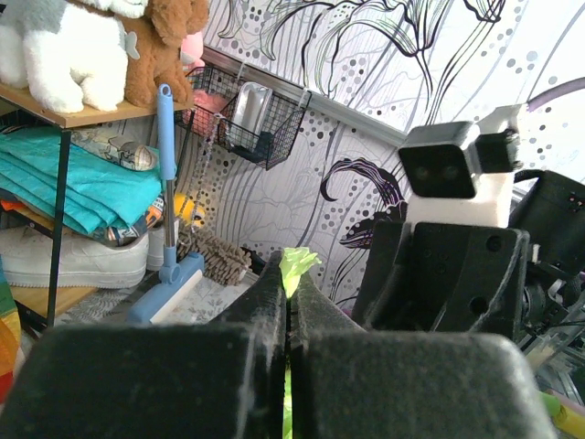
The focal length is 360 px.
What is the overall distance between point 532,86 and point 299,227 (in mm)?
567

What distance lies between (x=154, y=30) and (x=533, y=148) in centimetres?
69.8

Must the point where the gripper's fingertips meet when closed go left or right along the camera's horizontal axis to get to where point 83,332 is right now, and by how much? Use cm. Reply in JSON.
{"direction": "left", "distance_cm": 1.9}

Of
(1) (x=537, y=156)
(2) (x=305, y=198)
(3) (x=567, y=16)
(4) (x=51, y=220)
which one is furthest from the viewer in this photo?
(2) (x=305, y=198)

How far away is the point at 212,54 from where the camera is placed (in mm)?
806

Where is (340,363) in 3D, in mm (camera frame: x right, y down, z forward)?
(4, 13, 33)

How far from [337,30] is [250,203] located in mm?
454

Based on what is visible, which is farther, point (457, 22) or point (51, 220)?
point (457, 22)

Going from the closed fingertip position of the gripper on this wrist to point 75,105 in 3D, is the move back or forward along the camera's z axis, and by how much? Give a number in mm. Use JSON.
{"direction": "forward", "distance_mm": 292}

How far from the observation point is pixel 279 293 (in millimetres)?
102

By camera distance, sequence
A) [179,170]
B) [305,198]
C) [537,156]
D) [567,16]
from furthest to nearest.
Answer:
1. [179,170]
2. [305,198]
3. [537,156]
4. [567,16]

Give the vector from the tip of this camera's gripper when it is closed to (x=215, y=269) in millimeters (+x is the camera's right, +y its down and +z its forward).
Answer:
(-179, 88, 686)

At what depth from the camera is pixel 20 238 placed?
602 millimetres

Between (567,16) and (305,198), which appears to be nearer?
(567,16)

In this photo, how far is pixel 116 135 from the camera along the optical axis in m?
0.607

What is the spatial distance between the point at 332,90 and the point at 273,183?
26.5 cm

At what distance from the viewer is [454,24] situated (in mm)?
652

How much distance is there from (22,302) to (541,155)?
963 millimetres

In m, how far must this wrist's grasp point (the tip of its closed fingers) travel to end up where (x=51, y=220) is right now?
0.492

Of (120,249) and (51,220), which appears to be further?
(120,249)

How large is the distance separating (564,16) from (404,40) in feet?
0.847

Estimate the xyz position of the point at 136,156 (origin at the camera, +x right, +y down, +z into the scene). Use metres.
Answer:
(-0.259, -0.114, 0.588)

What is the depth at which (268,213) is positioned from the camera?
36.85 inches

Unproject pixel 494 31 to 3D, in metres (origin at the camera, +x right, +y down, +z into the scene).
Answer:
(0.366, -0.350, 0.635)

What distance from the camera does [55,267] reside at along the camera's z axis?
1.723 ft

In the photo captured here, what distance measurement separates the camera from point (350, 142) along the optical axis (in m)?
0.798

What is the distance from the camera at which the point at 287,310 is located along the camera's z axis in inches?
3.60
